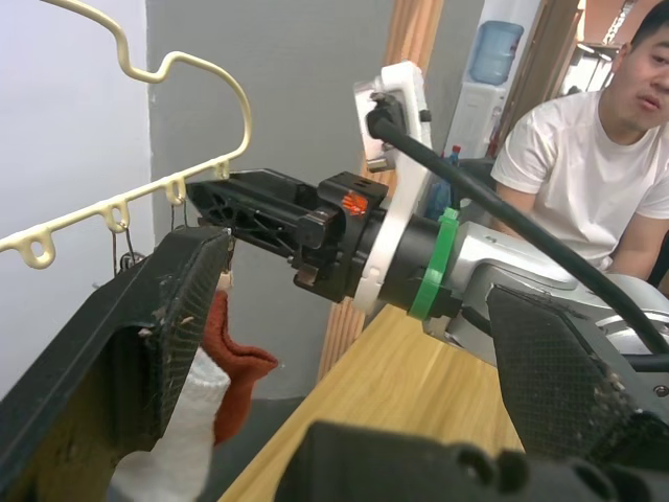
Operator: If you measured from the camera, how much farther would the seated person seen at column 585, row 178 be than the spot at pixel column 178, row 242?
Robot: About 32.6 inches.
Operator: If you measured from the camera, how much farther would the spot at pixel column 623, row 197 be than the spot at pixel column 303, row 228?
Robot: About 28.2 inches.
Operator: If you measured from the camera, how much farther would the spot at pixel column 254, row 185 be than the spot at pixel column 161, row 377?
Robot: About 5.5 inches.
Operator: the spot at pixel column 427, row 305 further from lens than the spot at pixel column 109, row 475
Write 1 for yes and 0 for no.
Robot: 1
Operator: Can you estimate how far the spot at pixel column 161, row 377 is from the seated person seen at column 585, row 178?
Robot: About 41.0 inches.
